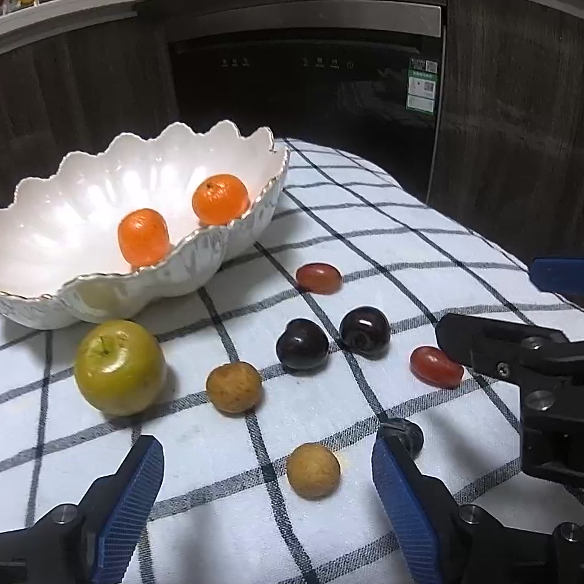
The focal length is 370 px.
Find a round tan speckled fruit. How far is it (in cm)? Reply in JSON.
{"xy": [313, 469], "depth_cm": 14.2}
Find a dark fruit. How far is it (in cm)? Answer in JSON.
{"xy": [303, 344], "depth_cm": 18.6}
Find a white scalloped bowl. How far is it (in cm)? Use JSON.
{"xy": [45, 262], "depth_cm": 29.1}
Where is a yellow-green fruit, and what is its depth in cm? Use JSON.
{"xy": [118, 368], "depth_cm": 16.2}
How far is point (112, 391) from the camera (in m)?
0.162
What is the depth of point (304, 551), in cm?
13.3
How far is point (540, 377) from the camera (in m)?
0.077
